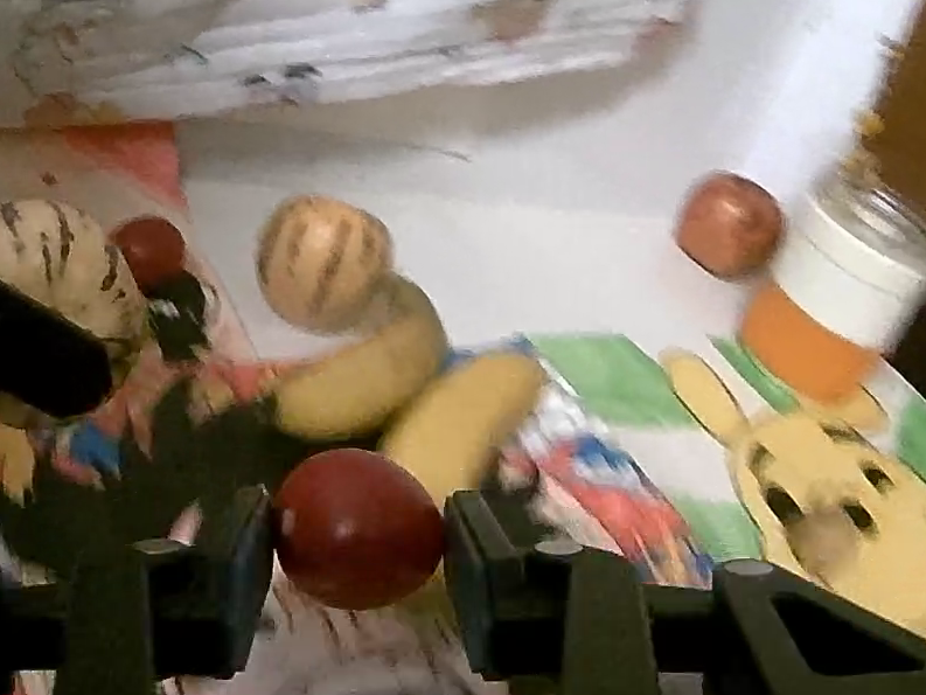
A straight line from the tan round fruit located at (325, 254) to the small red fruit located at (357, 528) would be 7.4 inches long.
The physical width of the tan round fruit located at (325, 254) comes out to 1.9 inches.
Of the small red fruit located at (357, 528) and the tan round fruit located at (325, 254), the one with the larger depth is the tan round fruit.
